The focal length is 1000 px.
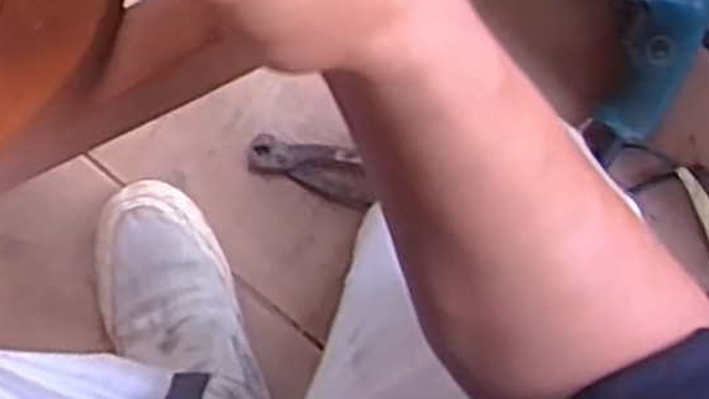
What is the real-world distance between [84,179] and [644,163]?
1.483 ft

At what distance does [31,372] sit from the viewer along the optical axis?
1.922 ft

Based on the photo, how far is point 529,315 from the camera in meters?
0.346

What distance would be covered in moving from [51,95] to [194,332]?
41.4 cm

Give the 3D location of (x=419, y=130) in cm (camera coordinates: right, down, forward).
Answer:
(1.9, -2.1, 29.4)

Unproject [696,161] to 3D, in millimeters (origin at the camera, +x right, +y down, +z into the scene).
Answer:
(265, -29, 762)

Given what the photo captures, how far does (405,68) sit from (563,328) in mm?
128

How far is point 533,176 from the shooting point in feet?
1.018

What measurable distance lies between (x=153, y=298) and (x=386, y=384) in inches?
12.16

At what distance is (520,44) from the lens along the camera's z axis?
75.5 centimetres

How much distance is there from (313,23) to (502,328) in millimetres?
165

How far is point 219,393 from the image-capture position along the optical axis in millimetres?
735

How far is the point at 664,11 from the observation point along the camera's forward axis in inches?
27.70

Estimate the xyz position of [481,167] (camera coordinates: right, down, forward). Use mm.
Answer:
(39, -10, 303)

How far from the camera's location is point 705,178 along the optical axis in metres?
0.751

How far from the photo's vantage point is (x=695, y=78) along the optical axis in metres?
0.742

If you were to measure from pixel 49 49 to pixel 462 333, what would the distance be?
18.5 cm

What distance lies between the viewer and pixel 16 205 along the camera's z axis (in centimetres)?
84.7
